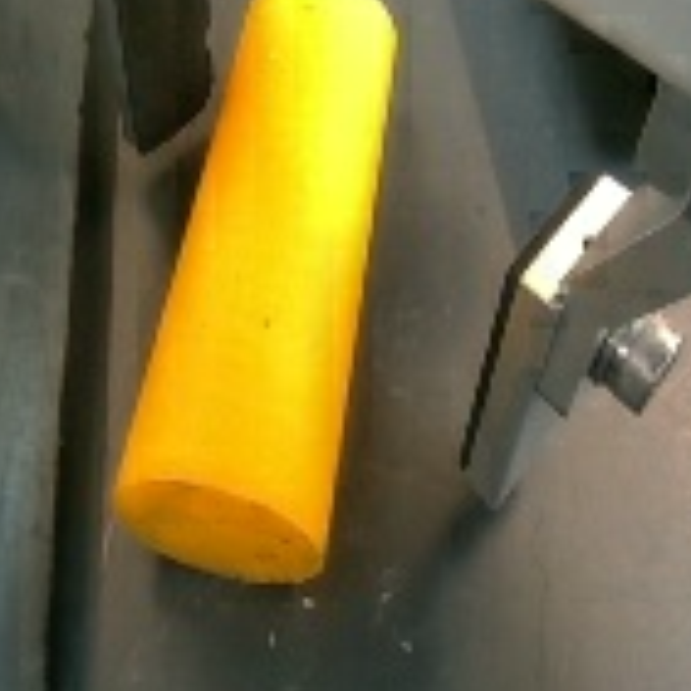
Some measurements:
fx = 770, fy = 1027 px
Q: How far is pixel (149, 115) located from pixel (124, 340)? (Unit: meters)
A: 0.037 m
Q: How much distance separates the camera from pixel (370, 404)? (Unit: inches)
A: 5.8 in
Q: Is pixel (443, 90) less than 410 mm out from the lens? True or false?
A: True
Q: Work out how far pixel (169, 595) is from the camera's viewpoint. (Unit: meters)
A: 0.126 m
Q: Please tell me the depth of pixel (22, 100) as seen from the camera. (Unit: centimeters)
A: 15.0 cm
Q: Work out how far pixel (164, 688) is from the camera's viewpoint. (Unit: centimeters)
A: 11.8 cm
